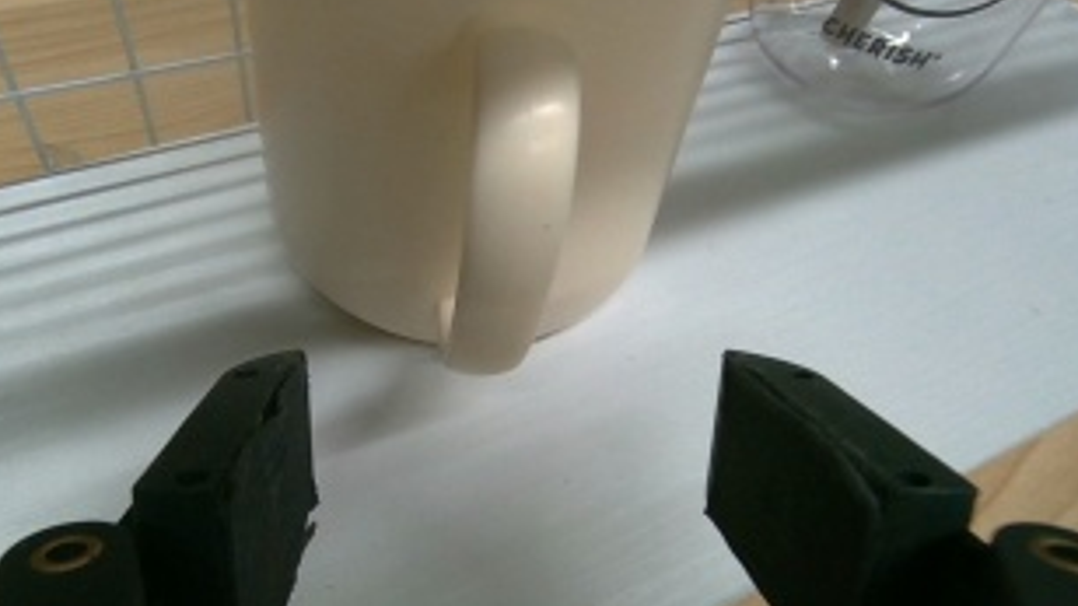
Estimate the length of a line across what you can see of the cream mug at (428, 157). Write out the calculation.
Actual size ≈ 7.2 cm
Edge pixels: (267, 157), (673, 157)
Size in pixels = 673 - 267 = 406 px
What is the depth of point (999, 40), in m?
0.194
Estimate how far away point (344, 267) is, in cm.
14.3
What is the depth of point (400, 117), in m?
0.111
